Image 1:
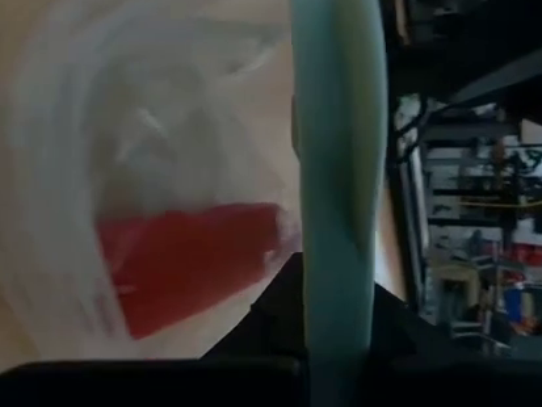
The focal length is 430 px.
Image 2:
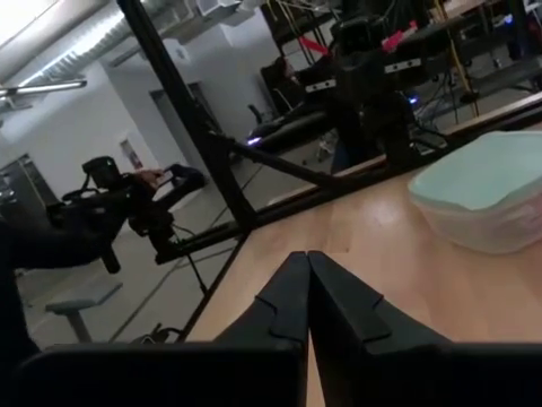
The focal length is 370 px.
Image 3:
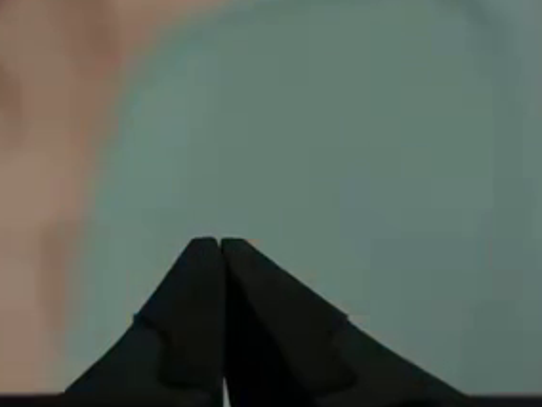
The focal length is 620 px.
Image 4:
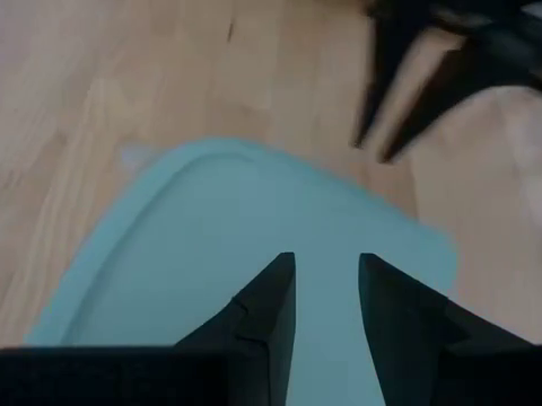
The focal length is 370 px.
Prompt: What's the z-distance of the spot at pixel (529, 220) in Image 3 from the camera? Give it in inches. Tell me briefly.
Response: It's 9.1 inches away.

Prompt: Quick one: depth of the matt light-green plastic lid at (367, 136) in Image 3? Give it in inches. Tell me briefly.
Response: Estimated at 10.5 inches.

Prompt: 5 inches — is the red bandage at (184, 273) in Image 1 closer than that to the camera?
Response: no

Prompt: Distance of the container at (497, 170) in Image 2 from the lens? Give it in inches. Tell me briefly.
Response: 15.9 inches or so.

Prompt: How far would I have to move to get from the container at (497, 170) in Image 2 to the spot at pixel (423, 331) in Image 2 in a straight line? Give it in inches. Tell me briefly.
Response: I'd say 16.4 inches.

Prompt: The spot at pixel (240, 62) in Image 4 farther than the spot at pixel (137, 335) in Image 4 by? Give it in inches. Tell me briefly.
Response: It's 4.5 inches farther away.

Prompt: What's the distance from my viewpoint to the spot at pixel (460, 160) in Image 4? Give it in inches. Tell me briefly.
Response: Roughly 13.1 inches.

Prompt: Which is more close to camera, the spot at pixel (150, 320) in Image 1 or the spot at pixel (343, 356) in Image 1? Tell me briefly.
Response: Going with the spot at pixel (343, 356) in Image 1.

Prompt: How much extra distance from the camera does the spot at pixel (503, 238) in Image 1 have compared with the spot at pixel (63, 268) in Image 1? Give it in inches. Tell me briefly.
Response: Looks like 153.2 inches.

